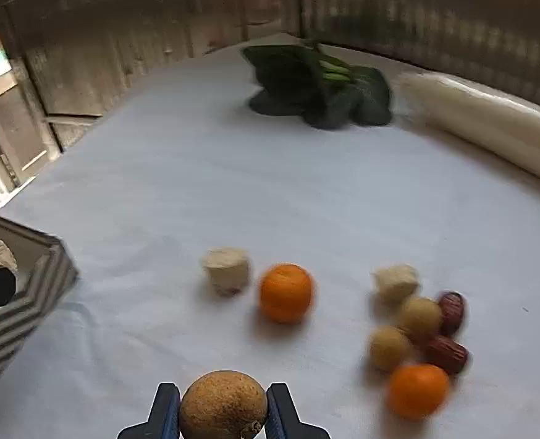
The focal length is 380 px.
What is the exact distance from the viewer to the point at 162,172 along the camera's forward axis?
0.338 m

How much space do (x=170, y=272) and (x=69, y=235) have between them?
0.351 ft

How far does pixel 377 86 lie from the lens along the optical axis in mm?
396

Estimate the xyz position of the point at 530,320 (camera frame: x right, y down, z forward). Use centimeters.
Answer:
(18.0, 5.6, 20.9)

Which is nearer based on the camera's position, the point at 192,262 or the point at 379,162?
the point at 192,262

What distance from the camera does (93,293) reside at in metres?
0.236

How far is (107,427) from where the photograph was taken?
0.167m

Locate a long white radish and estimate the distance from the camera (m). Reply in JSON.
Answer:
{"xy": [527, 148], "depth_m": 0.312}

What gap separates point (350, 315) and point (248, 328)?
61mm

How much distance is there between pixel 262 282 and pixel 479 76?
0.498 metres

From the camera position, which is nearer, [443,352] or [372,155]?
[443,352]

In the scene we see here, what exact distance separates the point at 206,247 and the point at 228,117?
0.651 feet

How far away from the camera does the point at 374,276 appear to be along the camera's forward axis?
22.4 centimetres

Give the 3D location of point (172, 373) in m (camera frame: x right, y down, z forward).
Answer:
(-0.053, 0.084, 0.192)

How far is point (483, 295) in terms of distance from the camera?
22.6 centimetres

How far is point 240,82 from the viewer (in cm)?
48.7

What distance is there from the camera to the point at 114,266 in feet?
0.834

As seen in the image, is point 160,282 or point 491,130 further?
point 491,130

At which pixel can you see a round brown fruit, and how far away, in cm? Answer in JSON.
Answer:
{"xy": [223, 412], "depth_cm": 9.6}
